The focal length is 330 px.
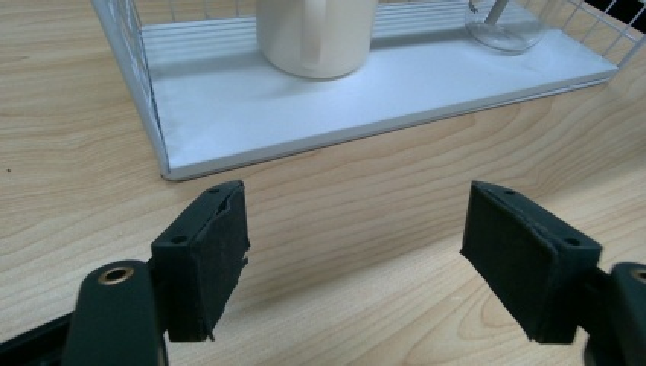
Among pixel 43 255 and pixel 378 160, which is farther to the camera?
pixel 378 160

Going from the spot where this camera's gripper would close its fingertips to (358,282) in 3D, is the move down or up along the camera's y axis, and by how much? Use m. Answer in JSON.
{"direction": "down", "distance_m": 0.043}

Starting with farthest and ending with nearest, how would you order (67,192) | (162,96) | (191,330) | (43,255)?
(162,96) > (67,192) > (43,255) > (191,330)

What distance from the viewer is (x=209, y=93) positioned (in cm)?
21.5

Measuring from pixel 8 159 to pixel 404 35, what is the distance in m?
0.295

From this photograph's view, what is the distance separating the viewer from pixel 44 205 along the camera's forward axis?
0.558 ft

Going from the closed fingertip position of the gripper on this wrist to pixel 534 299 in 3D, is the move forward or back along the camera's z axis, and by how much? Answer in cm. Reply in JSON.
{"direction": "back", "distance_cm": 4.2}

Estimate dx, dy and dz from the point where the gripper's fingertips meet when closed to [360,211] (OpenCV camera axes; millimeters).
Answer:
(12, 9, 79)

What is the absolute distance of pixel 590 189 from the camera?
226 mm

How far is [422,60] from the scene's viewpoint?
27.1 centimetres

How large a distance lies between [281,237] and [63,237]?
0.350 ft

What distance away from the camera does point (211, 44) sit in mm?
249

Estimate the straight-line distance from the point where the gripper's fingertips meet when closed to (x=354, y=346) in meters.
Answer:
0.074

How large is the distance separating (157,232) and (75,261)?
37mm

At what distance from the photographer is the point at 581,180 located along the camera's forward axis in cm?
23.1

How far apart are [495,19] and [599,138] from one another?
0.427 ft

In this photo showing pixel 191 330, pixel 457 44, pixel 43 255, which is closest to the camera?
pixel 191 330

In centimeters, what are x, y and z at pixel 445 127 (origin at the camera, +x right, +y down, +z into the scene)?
(9.2, -4.2, 24.8)

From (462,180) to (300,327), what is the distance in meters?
0.139

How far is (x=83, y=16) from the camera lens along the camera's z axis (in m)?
0.279

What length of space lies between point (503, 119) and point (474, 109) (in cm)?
2.7

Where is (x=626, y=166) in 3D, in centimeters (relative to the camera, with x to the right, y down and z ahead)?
(22.8, -1.2, 24.6)

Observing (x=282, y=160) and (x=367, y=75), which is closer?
(x=282, y=160)

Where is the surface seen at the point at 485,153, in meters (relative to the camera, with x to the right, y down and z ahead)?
(0.116, -0.022, 0.236)

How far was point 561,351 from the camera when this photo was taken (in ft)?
0.513

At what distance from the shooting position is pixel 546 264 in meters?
0.068

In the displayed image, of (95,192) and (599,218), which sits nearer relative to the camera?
(95,192)
